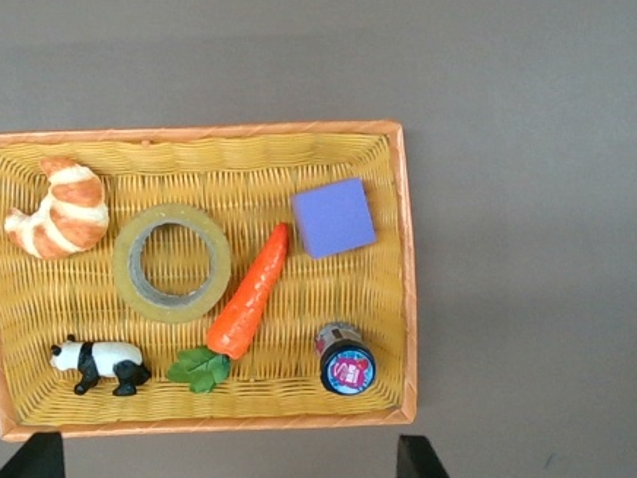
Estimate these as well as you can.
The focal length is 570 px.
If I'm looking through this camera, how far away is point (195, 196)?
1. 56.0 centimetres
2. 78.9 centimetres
1. 56.0 centimetres
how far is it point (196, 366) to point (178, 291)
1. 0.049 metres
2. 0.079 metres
2. 0.079 metres
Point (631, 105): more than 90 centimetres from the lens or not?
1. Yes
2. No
2. No
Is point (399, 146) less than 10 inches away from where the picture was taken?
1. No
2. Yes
1. No
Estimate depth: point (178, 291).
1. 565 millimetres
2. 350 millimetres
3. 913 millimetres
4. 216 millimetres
1. 565 millimetres
